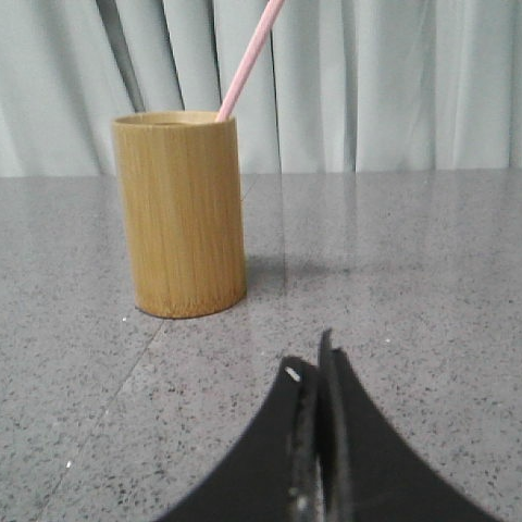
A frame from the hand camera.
Please say distance from gripper finger tip until the bamboo holder at 176,158. Report lengths in centimeters. 24.1cm
